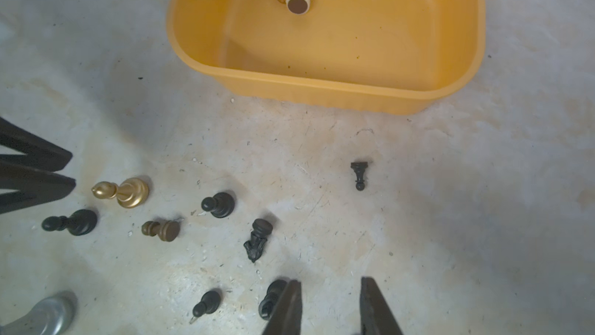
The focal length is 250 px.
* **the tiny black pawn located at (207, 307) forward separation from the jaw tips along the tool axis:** 2.1 in
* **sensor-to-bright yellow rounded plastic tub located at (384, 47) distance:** 9.9 in
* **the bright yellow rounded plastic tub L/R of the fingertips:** Right
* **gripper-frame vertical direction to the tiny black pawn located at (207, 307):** Down
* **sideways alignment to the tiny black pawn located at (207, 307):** Left: 3.8 in
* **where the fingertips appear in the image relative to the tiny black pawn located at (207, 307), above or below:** Above
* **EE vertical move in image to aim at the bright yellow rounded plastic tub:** Up
